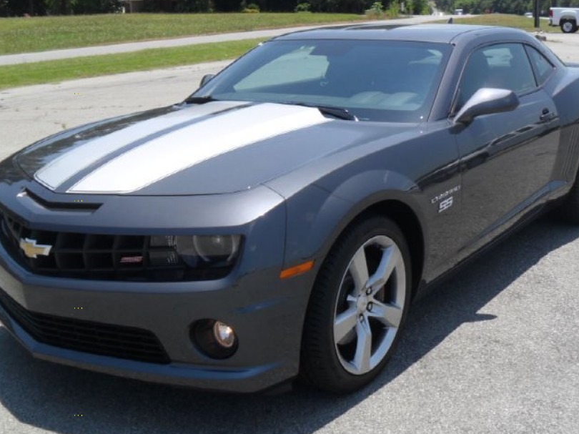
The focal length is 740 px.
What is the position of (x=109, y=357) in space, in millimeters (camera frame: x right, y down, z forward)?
(-660, 517, 2719)

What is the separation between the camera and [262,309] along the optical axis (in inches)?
100

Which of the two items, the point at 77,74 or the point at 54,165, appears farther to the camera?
the point at 77,74

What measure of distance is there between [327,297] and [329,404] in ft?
1.66

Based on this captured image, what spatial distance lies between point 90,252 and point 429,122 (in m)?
1.74

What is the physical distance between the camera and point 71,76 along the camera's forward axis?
57.6 ft

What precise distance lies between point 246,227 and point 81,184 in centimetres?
76

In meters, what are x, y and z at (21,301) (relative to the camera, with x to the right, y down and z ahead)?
(-1.02, 0.32, 2.82)

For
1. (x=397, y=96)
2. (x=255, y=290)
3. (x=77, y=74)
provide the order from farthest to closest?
(x=77, y=74) > (x=397, y=96) > (x=255, y=290)

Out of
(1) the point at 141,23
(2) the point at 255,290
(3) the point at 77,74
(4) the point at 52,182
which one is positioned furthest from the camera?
(1) the point at 141,23

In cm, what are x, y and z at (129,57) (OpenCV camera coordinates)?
(-475, -472, 2201)

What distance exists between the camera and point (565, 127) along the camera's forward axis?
4.72 metres

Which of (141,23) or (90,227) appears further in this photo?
(141,23)

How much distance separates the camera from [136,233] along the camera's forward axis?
2546mm

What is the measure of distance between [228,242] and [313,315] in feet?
1.49

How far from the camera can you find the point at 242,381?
258cm

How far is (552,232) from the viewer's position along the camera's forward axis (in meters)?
5.27

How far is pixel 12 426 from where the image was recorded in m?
2.82

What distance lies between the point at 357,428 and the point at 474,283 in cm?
178

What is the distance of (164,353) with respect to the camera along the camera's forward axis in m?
2.64

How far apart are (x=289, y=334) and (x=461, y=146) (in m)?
1.46

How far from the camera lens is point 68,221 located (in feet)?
8.72
